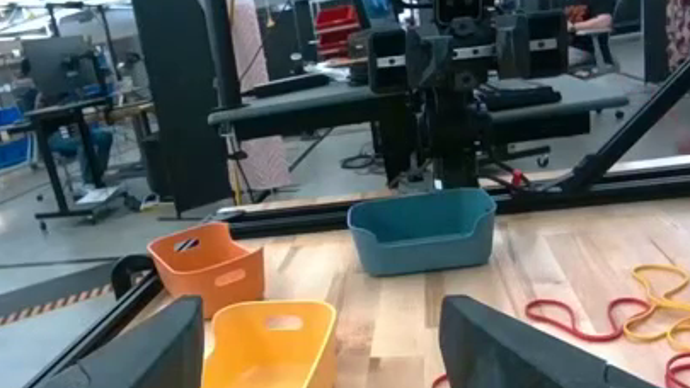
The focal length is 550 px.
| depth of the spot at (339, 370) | 44.3 cm |
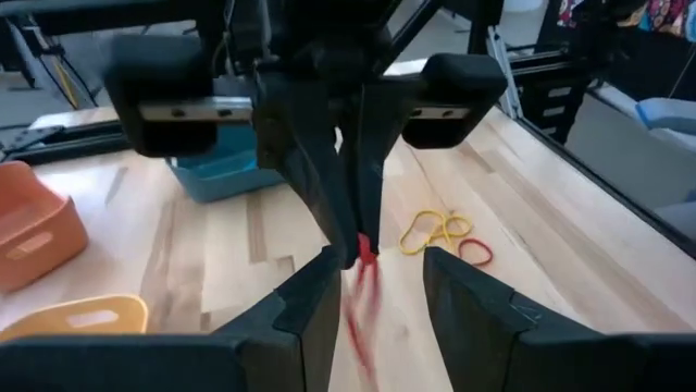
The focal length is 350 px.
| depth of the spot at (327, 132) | 15.3 cm |
